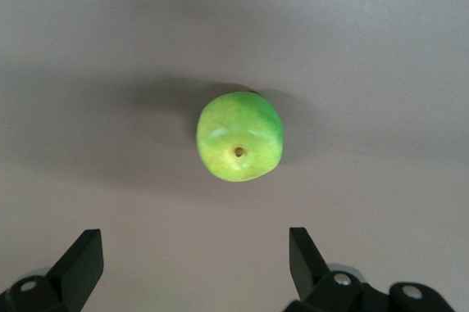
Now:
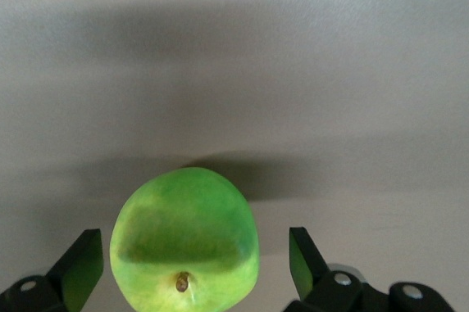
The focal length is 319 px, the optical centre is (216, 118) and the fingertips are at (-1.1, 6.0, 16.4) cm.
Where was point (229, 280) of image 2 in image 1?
[267, 154]
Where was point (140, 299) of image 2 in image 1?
[213, 155]
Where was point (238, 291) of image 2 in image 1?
[270, 163]
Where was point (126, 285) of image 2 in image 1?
[207, 146]
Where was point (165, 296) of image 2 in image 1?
[227, 158]
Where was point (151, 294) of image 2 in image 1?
[220, 154]
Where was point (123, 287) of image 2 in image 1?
[204, 147]
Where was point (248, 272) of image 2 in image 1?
[277, 153]
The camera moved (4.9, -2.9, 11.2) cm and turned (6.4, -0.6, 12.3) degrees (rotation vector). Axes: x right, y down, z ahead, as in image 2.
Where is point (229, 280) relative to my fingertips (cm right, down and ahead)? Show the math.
Same point in image 1: (267, 154)
Lens distortion: small
Without the rotation = (267, 154) rotated by (-6.4, 0.6, -12.3) degrees = (282, 178)
Shift in y = 178 − 280 = -102 px
Pixels from centre = 178 − 118 = 60 px
Depth = (focal length × move down − pixels from centre × move ahead) / shift = (319 × (-2.9) − 60 × 11.2) / (-102) = (-925.1 − 672) / (-102) = -1597.1 / (-102) = 15.7 cm
Right of the camera = (x − centre x) × depth / focal length = (229 − 216) × 15.7 / 319 = 0.6 cm
Down from the camera = (y − centre y) × depth / focal length = (280 − 118) × 15.7 / 319 = 8.0 cm
From the fingertips = (right, down, depth) − fingertips = (0.6, 8.0, 15.7) − (-1.1, 6.0, 16.4) = (1.7, 2.0, -0.7) cm
Between the fingers? no
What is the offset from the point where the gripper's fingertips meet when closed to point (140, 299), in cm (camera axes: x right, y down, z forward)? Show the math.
Same point in image 1: (213, 155)
Lens distortion: small
Without the rotation = (213, 155) rotated by (-6.4, 0.6, -12.3) degrees = (228, 191)
Shift in y = 191 − 299 = -108 px
Pixels from centre = 191 − 118 = 73 px
Depth = (focal length × move down − pixels from centre × move ahead) / shift = (319 × (-2.9) − 73 × 11.2) / (-108) = (-925.1 − 817.6) / (-108) = -1742.7 / (-108) = 16.1 cm
Right of the camera ≈ -3.9 cm
Down from the camera ≈ 9.3 cm
From the fingertips = (right, down, depth) − fingertips = (-3.9, 9.3, 16.1) − (-1.1, 6.0, 16.4) = (-2.8, 3.3, -0.3) cm
Between the fingers? no
